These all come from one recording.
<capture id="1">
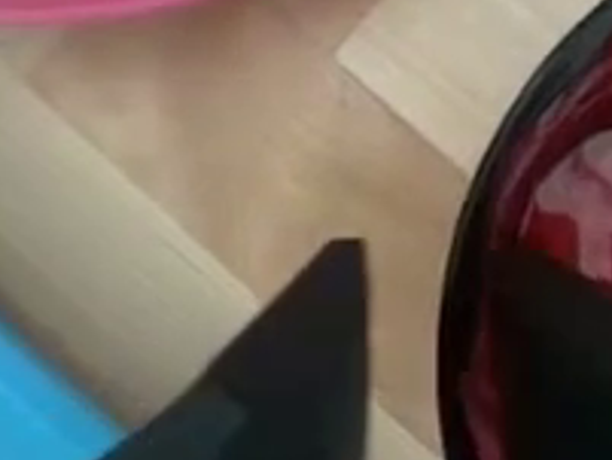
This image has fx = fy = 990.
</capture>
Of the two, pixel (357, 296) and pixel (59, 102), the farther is pixel (59, 102).
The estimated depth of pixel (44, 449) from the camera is 21.8 centimeters.
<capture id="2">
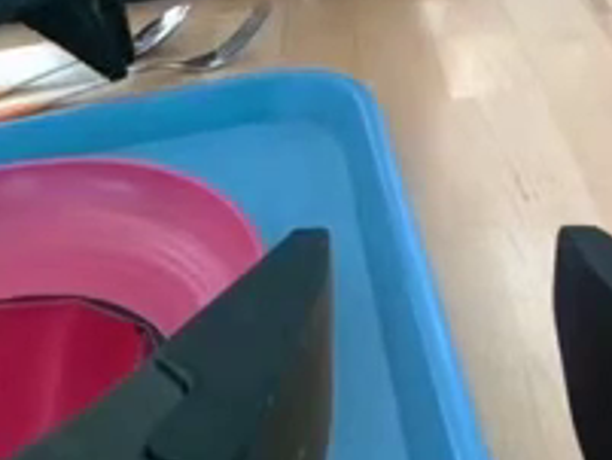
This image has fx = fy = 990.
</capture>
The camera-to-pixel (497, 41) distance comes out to 57.0 centimeters.
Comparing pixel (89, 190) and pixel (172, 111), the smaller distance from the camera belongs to pixel (89, 190).
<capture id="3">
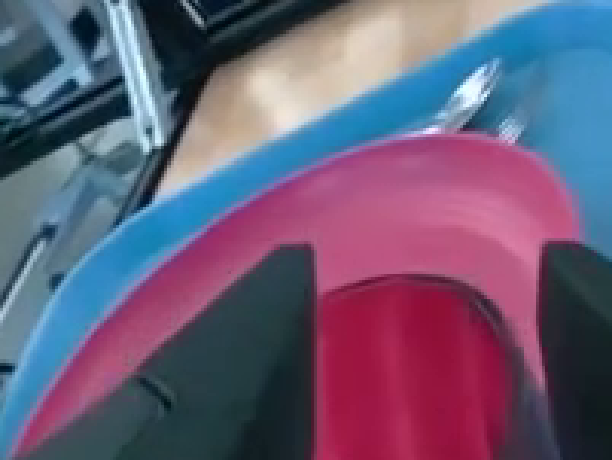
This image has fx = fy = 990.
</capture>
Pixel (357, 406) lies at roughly 24.1 centimeters from the camera.
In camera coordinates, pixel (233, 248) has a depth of 48.0 centimeters.
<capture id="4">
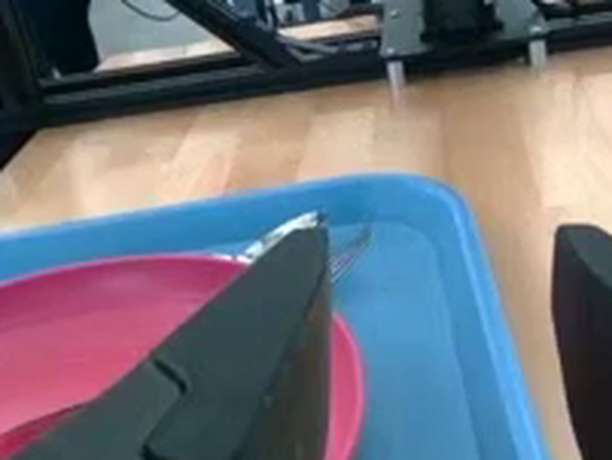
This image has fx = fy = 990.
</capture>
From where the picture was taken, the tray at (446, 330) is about 44.1 centimeters away.
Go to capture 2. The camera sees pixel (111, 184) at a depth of 44.6 centimeters.
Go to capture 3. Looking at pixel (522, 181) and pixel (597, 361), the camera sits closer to pixel (597, 361).
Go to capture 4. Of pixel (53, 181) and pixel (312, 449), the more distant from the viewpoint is pixel (53, 181).
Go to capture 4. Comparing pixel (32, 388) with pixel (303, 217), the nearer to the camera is pixel (32, 388).
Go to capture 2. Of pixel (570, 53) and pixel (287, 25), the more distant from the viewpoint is pixel (287, 25).
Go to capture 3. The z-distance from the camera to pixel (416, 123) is 53.6 centimeters.
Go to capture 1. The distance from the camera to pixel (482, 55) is 20.0 centimeters.
